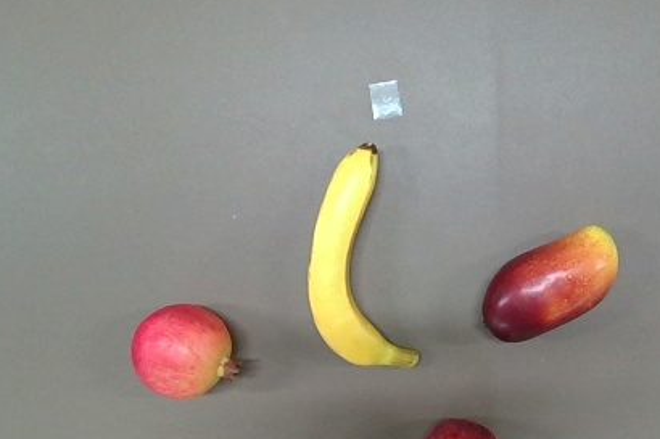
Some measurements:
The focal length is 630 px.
(1) With the gripper at the image centre, which of its sides is more likely to bump the mango-like fruit seen at [552, 283], left or right?
Solution: Right
(2) To crop the mango-like fruit seen at [552, 283] out of this picture while leaving the banana in, which edge, right or left, should the crop come from?
Solution: Right
